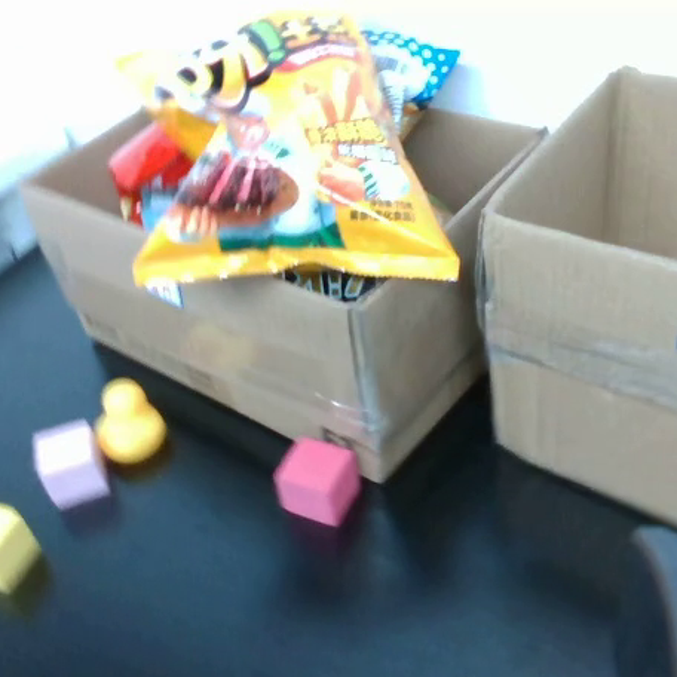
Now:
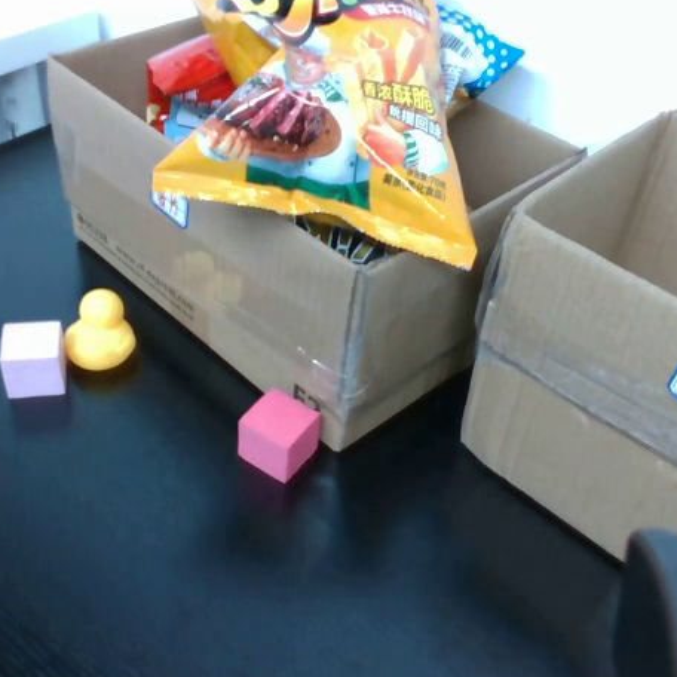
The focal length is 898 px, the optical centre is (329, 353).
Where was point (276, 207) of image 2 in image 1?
[257, 269]
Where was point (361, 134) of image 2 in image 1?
[317, 180]
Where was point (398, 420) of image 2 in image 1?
[433, 437]
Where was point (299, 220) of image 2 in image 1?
[286, 273]
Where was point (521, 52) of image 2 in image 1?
[457, 53]
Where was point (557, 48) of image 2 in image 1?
[494, 39]
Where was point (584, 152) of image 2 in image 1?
[545, 131]
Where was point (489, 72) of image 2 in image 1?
[432, 80]
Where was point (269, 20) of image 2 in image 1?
[205, 96]
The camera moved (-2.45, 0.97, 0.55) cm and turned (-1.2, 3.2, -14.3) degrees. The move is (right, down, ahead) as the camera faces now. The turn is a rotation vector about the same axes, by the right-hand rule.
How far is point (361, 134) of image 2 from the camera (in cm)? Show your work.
Same point in image 1: (317, 180)
Lens distortion: small
Corrected for the turn = (317, 180) rotated by (1.2, -3.2, 14.3) degrees = (313, 157)
Parallax in x = 313 - 361 = -48 px
Pixels from centre = 313 - 329 = -16 px
Depth = (focal length * move right - pixels from centre * move ahead) / parallax = (898 * (-2.45) - (-16) * 0.55) / (-48) = (-2200.1 - (-8.8)) / (-48) = -2191.3 / (-48) = 45.7 cm
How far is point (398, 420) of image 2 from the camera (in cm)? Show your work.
Same point in image 1: (433, 437)
Lens distortion: small
Corrected for the turn = (433, 437) rotated by (1.2, -3.2, 14.3) degrees = (361, 435)
Parallax in x = 361 - 398 = -37 px
Pixels from centre = 361 - 329 = 32 px
Depth = (focal length * move right - pixels from centre * move ahead) / parallax = (898 * (-2.45) - 32 * 0.55) / (-37) = (-2200.1 - 17.6) / (-37) = -2217.7 / (-37) = 59.9 cm
